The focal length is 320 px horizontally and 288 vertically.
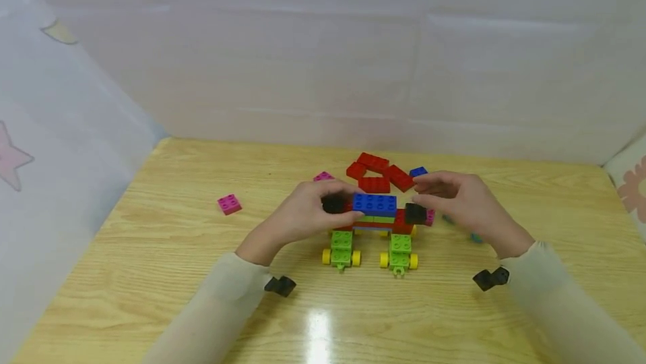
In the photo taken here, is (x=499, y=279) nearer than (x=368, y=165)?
Yes

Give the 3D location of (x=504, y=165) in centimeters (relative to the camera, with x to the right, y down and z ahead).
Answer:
(38.7, -4.1, 64.3)

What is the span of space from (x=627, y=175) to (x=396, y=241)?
524 mm

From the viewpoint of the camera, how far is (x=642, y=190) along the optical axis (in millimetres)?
529

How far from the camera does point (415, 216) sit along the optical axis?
469mm

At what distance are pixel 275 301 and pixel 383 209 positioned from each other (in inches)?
9.21

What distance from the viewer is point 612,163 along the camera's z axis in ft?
2.04

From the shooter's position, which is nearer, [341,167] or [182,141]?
[341,167]

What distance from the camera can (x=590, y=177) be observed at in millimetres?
615

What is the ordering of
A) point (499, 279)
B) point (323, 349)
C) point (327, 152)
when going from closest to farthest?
1. point (499, 279)
2. point (323, 349)
3. point (327, 152)

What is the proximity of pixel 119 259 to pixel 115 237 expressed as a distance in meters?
0.05

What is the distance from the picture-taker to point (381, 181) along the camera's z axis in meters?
0.62

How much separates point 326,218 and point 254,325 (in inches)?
8.44

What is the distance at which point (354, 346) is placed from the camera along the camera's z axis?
0.45m

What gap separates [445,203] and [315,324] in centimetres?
27.3

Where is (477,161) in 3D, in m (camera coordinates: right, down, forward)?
(0.326, -0.050, 0.643)

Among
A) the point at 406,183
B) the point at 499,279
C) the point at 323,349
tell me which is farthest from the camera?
the point at 406,183

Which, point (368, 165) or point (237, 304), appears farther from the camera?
point (368, 165)

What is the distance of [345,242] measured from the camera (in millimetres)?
499

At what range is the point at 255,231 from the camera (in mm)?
436

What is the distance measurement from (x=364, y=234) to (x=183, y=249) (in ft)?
1.02

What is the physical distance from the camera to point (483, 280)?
420 millimetres

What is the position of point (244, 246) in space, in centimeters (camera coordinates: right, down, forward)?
(-10.0, 9.3, 43.0)
